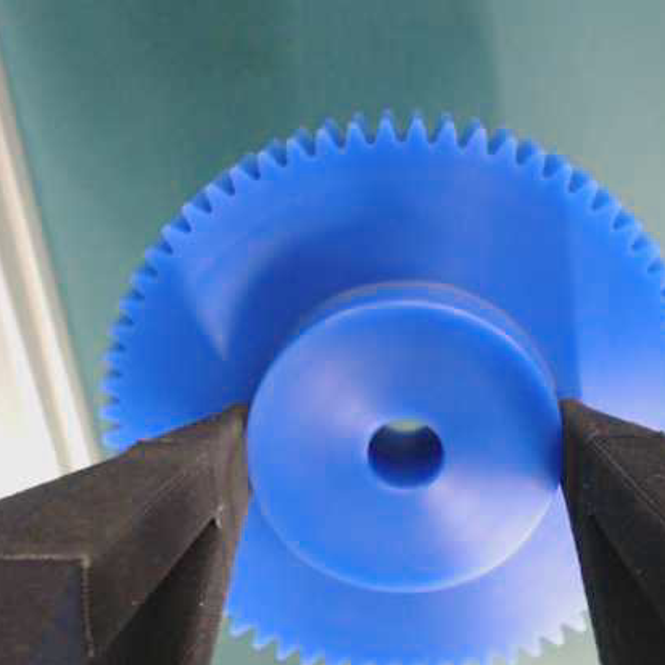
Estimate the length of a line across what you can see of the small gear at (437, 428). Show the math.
Actual size ≈ 9.4 cm
Edge pixels: (256, 154), (568, 625)
Apparent size = √((568 - 256)² + (625 - 154)²) = 565 px
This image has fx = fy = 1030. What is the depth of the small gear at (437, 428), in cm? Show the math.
Distance from the camera = focal length × actual size / apparent size = 1030 × 9.4 / 565 = 17.1 cm
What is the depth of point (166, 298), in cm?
16.3
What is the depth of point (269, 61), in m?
0.232
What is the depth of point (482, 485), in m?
0.157
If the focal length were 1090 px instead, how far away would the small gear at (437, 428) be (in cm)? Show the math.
Distance from the camera = focal length × actual size / apparent size = 1090 × 9.4 / 565 = 18.1 cm
